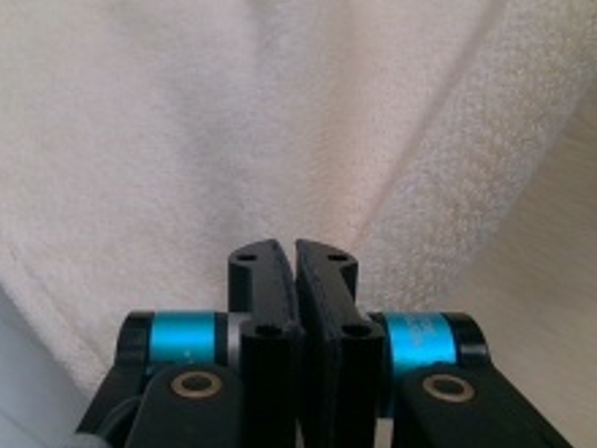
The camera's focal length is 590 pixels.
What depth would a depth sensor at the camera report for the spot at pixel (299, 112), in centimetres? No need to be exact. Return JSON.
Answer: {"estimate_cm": 20}
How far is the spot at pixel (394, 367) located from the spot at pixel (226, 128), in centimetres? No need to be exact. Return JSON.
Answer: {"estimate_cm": 13}
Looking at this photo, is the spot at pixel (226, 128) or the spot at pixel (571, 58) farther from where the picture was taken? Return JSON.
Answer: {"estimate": "spot at pixel (226, 128)"}
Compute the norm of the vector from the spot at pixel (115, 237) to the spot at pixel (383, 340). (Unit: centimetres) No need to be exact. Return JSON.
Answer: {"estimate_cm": 12}
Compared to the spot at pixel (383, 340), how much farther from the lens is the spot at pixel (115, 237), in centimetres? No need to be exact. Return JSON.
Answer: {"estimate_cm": 9}
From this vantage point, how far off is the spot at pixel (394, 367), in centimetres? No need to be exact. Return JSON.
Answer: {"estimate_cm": 8}
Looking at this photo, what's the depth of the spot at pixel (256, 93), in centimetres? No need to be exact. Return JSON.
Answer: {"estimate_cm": 20}
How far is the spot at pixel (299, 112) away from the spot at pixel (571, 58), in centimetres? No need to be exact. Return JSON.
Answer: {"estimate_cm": 8}
